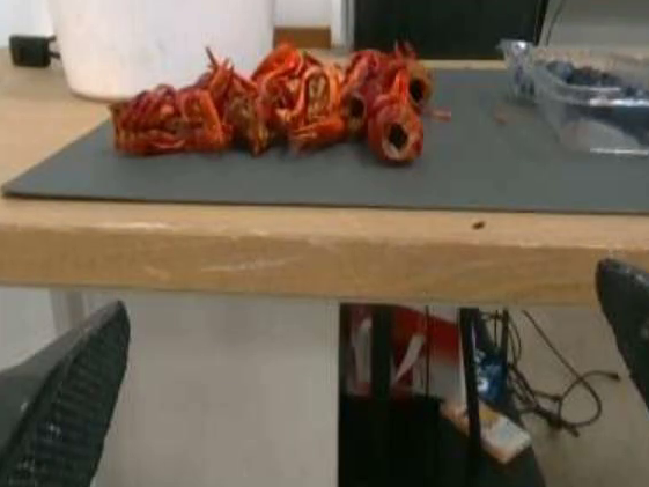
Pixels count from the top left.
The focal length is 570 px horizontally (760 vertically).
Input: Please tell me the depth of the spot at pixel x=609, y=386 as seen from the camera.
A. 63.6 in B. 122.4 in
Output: A. 63.6 in
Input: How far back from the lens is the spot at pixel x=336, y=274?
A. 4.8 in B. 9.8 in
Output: B. 9.8 in
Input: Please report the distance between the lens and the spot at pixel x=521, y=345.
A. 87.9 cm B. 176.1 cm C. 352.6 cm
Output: B. 176.1 cm
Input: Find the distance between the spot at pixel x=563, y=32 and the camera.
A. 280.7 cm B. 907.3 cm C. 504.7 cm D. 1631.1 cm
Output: A. 280.7 cm
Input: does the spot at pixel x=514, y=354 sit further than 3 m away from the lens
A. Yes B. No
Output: B. No
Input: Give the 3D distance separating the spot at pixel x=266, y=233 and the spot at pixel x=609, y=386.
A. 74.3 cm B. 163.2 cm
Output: B. 163.2 cm
